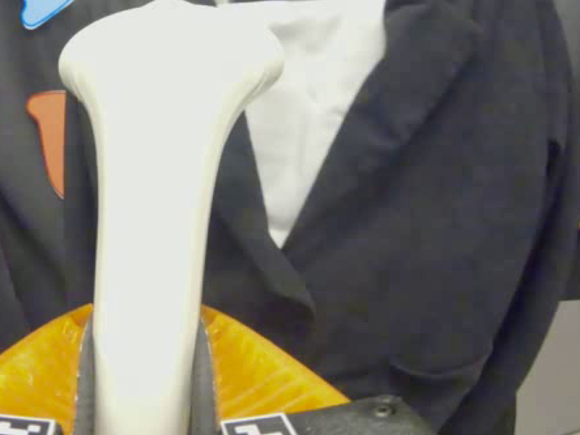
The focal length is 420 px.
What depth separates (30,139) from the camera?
0.73 m

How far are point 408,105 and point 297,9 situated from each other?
106 millimetres

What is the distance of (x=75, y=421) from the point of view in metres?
0.07

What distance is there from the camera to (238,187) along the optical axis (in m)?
0.28

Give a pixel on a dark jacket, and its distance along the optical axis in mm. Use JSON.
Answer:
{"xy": [426, 187], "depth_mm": 276}

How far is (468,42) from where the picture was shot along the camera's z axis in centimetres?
23.5

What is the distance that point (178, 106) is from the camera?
0.420 feet

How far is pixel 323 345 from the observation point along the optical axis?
1.045 ft

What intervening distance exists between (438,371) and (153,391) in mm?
274

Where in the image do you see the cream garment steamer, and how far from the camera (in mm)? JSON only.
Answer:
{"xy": [158, 187], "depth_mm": 121}

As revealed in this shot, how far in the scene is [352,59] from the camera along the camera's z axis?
0.26 m

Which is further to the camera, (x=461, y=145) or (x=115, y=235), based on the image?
(x=461, y=145)

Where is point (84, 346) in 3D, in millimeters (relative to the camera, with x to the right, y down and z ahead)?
(-54, 45, 105)

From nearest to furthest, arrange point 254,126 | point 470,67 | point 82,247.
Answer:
point 470,67 → point 254,126 → point 82,247

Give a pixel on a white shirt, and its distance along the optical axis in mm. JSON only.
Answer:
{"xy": [315, 109], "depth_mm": 278}

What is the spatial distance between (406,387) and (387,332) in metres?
0.07

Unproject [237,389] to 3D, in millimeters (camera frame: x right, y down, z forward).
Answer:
(-9, 49, 96)

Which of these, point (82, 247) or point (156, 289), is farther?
point (82, 247)

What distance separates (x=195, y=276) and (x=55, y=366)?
0.05 metres

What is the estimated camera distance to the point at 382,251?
0.29 meters
